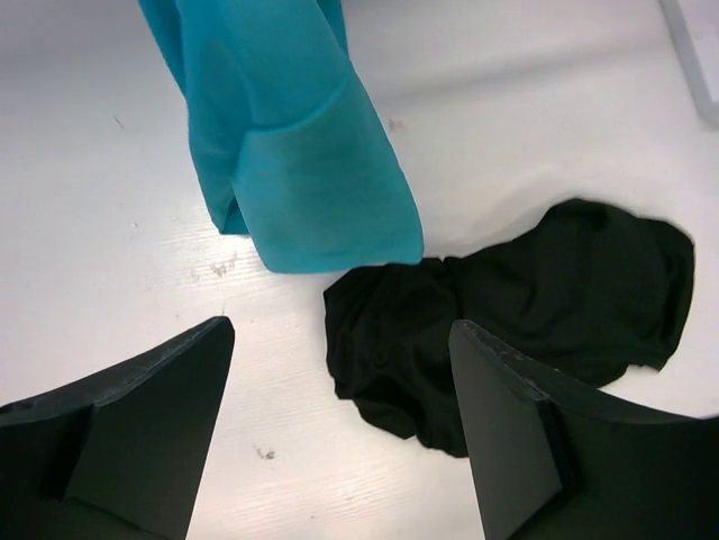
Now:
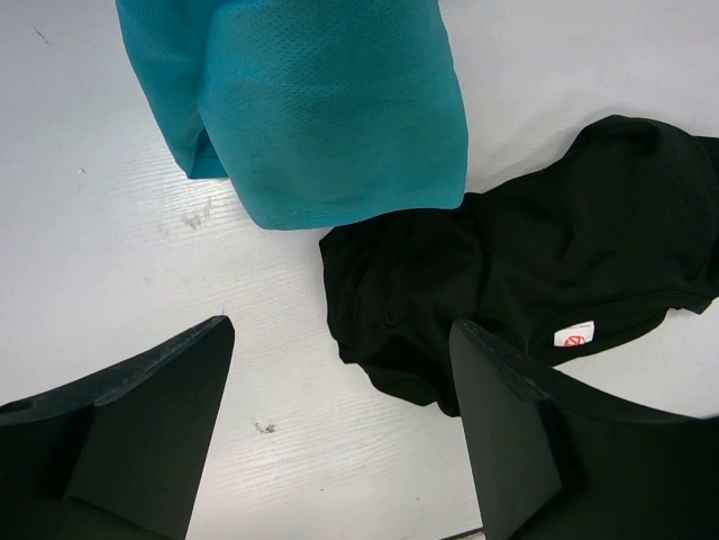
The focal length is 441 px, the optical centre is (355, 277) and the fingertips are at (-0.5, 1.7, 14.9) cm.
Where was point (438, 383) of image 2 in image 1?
[417, 417]
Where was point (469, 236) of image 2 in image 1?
[446, 291]
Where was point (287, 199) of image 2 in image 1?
[290, 250]
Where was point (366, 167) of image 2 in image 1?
[342, 229]
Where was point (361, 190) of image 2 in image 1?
[343, 246]
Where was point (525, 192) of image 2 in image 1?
[497, 257]
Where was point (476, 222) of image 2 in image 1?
[454, 280]
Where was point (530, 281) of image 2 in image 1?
[498, 331]
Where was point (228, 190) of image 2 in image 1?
[250, 246]
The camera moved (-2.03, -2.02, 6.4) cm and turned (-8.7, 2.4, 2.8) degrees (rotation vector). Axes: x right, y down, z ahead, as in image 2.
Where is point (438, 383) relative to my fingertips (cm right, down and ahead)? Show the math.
Same point in image 1: (417, 417)
Lens distortion: small
Corrected for the turn = (417, 417) rotated by (8.7, -2.4, -2.8) degrees = (401, 343)
Disparity in y = 343 - 383 = -40 px
Pixels from centre = 343 - 277 = 66 px
Depth = (focal length * move down - pixels from centre * move ahead) / disparity = (441 * (-2.02) - 66 * 6.4) / (-40) = (-890.82 - 422.4) / (-40) = -1313.22 / (-40) = 32.8 cm
Right of the camera = (x - centre x) * depth / focal length = (438 - 355) * 32.8 / 441 = 6.2 cm
Down from the camera = (y - centre y) * depth / focal length = (383 - 277) * 32.8 / 441 = 7.9 cm
From the fingertips = (right, down, depth) - fingertips = (6.2, 7.9, 32.8) - (-0.5, 1.7, 14.9) = (6.7, 6.2, 17.9) cm
If I closed now, would that point be between the fingertips? no
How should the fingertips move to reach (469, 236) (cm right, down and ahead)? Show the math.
Same point in image 1: (446, 291)
Lens distortion: small
Corrected for the turn = (446, 291) rotated by (8.7, -2.4, -2.8) degrees = (426, 220)
Disparity in x = 426 - 469 = -43 px
Pixels from centre = 426 - 355 = 71 px
Depth = (focal length * move right - pixels from centre * move ahead) / disparity = (441 * (-2.03) - 71 * 6.4) / (-43) = (-895.23 - 454.4) / (-43) = -1349.63 / (-43) = 31.4 cm
Right of the camera = (x - centre x) * depth / focal length = (469 - 355) * 31.4 / 441 = 8.1 cm
Down from the camera = (y - centre y) * depth / focal length = (236 - 277) * 31.4 / 441 = -2.9 cm
From the fingertips = (right, down, depth) - fingertips = (8.1, -2.9, 31.4) - (-0.5, 1.7, 14.9) = (8.6, -4.6, 16.5) cm
If I closed now, would that point be between the fingertips? no
